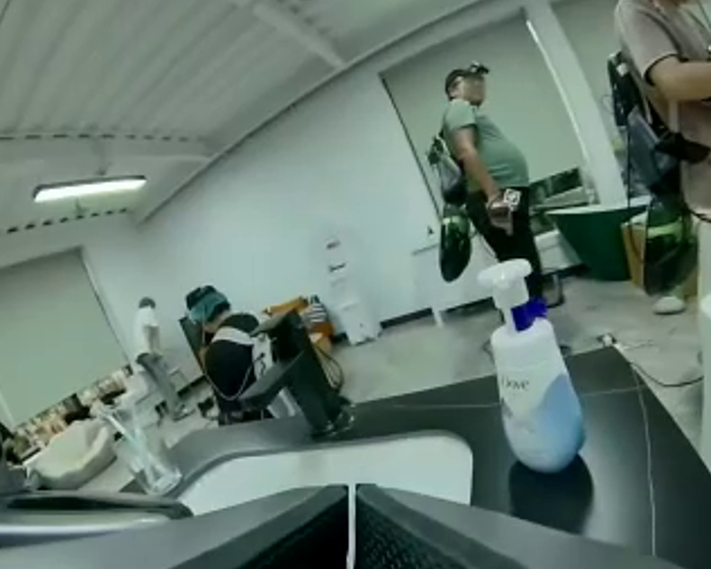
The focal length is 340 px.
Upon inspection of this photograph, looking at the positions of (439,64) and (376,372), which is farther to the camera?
(439,64)

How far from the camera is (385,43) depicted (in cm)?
295.0

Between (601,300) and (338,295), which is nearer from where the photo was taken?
(601,300)

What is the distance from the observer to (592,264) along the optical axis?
2.537 meters

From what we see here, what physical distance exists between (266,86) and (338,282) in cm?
221.8

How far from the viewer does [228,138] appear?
3746 millimetres

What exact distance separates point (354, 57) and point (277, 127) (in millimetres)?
1162

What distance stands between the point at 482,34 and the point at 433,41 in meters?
0.495

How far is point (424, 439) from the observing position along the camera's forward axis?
1.209ft

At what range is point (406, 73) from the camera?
127.54 inches

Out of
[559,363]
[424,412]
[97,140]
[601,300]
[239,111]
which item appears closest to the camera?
[559,363]

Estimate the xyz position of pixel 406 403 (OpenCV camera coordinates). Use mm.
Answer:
(72, 167, 453)

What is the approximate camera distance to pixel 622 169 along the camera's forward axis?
2.728 meters

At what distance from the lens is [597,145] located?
2.750 m

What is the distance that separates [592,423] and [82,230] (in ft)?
17.917

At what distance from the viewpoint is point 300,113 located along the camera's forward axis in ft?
11.801

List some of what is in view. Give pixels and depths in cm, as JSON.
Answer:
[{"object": "bottle", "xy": [536, 376], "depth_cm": 21.6}]

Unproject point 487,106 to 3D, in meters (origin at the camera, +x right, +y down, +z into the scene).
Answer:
(1.282, -1.767, 3.074)
